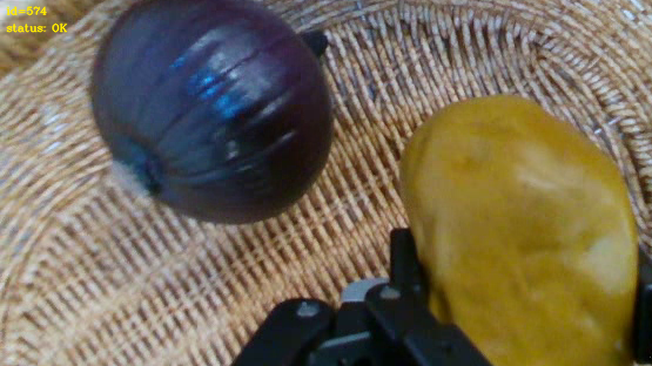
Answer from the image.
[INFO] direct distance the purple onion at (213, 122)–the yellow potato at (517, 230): 8.9 centimetres
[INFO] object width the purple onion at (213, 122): 7.4 centimetres
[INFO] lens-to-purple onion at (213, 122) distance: 19.2 centimetres
